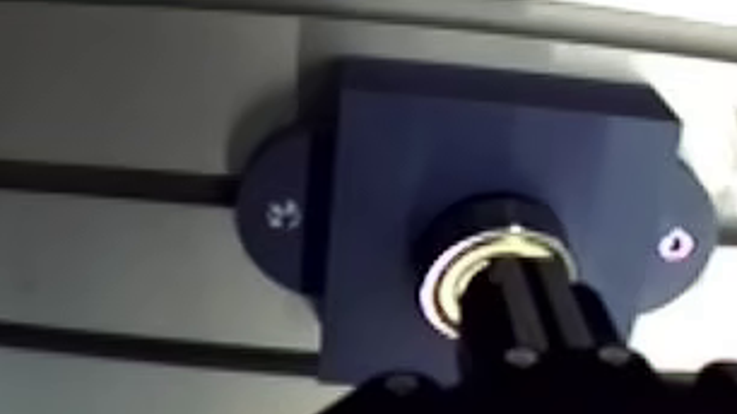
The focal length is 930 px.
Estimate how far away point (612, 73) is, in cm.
21.2
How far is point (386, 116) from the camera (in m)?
0.19
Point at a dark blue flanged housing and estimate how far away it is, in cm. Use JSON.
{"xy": [379, 188], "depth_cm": 20.0}
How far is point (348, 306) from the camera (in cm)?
21.1
